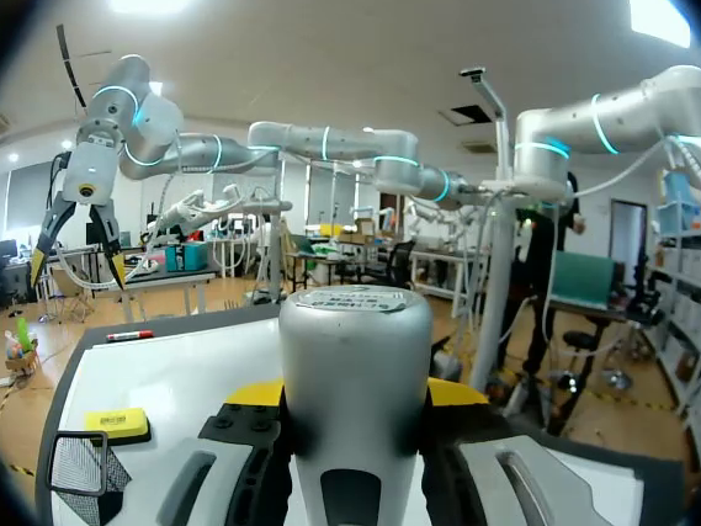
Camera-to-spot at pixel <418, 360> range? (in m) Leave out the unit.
0.07
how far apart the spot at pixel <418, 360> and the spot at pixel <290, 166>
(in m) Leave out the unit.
5.31
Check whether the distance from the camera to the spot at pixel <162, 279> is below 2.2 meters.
Yes
